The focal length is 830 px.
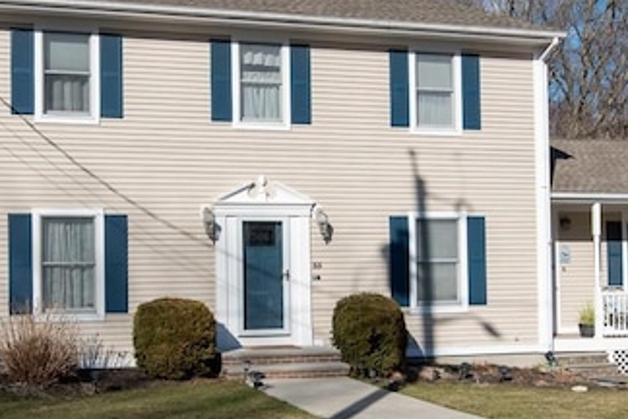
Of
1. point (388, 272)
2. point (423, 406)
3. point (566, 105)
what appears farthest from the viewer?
point (566, 105)

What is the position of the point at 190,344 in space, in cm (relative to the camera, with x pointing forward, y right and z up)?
(1107, -167, -183)

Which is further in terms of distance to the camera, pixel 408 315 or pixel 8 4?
pixel 408 315

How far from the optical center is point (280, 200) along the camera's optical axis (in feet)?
41.9

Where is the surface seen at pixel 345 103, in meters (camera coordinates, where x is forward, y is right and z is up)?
(13.40, 0.49, 1.67)

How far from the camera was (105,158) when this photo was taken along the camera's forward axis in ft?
39.5

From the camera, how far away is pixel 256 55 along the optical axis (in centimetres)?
1306

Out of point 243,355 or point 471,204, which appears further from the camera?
point 471,204

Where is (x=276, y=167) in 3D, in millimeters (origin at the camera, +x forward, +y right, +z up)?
(12898, -596, 642)

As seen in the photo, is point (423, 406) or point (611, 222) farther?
point (611, 222)

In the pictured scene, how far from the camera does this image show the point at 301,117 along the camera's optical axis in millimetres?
13091

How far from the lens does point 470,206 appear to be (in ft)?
45.6

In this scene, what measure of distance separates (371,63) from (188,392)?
20.8 ft

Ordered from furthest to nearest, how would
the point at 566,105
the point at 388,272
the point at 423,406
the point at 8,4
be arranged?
the point at 566,105, the point at 388,272, the point at 8,4, the point at 423,406

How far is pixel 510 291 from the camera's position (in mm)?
14107

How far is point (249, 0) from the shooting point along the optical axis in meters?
13.6

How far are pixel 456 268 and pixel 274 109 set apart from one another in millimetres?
3954

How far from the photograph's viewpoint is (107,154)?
1205cm

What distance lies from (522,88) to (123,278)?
24.5 feet

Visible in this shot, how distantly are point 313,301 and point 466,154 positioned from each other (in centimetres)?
359

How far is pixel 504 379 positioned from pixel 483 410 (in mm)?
3187

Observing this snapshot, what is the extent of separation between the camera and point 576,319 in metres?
15.2

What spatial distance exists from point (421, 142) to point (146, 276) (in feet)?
16.3
